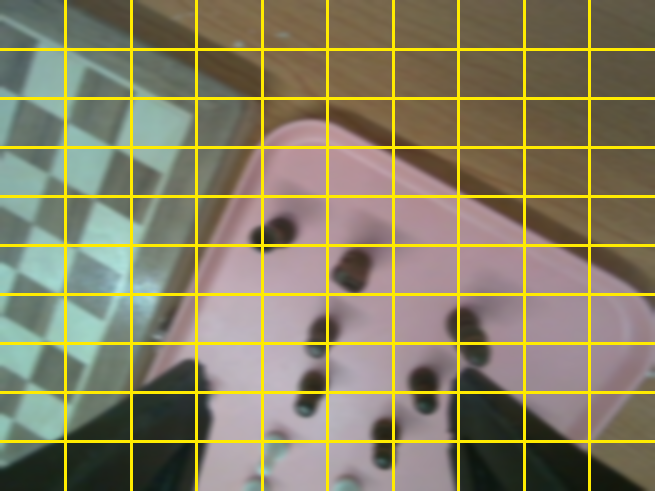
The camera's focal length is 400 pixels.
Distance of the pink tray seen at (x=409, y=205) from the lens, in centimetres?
20.7 cm.
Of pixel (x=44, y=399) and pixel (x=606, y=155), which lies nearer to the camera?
Pixel (x=606, y=155).
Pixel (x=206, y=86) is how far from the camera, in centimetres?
19.4 cm.
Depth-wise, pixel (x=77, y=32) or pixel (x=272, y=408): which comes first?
Pixel (x=77, y=32).
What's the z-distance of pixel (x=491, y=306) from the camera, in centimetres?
20.8 cm.
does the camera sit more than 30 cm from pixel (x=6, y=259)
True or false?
False.
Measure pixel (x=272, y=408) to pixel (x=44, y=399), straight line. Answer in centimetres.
13.8 cm.
